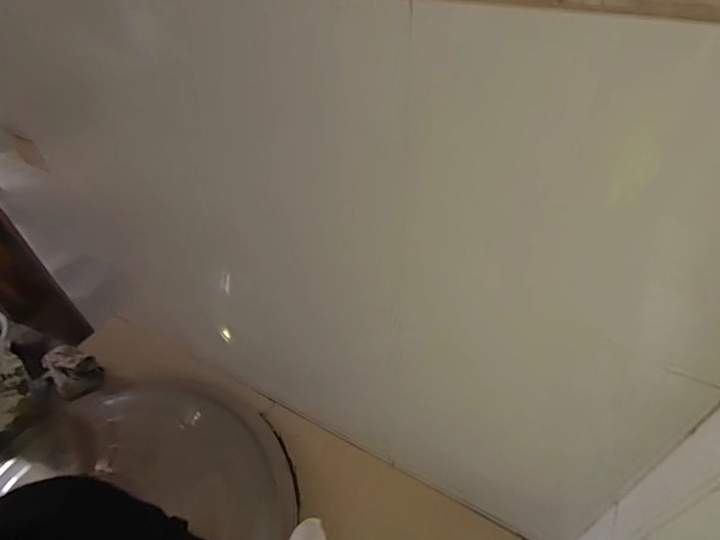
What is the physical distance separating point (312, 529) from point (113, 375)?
0.830m

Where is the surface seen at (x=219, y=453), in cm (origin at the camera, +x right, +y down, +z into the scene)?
(-31.7, 41.1, 98.1)

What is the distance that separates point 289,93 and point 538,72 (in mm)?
1351

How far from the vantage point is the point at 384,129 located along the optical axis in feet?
4.200

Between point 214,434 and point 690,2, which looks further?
point 214,434

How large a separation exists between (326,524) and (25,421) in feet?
2.396

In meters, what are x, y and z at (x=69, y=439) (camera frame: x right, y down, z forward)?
(-0.726, 0.421, 1.078)

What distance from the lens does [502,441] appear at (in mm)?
1006

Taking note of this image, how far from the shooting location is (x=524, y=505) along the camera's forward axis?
933mm

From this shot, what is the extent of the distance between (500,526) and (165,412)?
0.923 m

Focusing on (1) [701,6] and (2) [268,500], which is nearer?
(1) [701,6]

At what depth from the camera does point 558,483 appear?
0.919 meters

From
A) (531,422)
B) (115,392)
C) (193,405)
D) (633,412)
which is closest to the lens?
(633,412)

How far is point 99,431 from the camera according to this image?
1.118m

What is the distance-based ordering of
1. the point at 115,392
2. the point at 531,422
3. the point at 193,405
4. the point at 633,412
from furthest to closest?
the point at 193,405 > the point at 115,392 > the point at 531,422 > the point at 633,412

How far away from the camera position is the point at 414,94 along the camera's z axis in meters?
1.226

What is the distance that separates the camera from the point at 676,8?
0.896ft

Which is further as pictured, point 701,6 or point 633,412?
point 633,412

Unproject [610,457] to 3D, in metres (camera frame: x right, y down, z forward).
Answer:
(0.491, 0.369, 0.889)

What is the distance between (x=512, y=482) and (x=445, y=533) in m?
0.182

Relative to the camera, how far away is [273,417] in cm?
105.7

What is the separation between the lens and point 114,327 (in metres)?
1.206

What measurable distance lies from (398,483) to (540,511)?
0.290 metres
